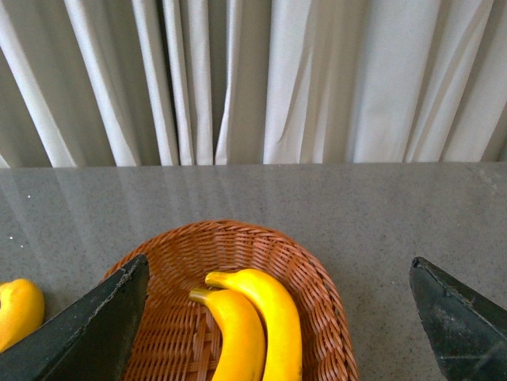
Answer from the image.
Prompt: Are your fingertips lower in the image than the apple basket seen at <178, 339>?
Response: no

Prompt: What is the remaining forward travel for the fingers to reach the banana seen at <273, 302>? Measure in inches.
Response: 5.4 inches

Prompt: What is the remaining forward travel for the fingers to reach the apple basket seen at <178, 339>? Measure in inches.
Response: 4.9 inches

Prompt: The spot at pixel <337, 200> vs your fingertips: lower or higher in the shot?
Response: higher

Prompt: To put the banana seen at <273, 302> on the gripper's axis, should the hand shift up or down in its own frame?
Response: down

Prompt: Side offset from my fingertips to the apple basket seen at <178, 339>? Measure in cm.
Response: left by 8.4 centimeters

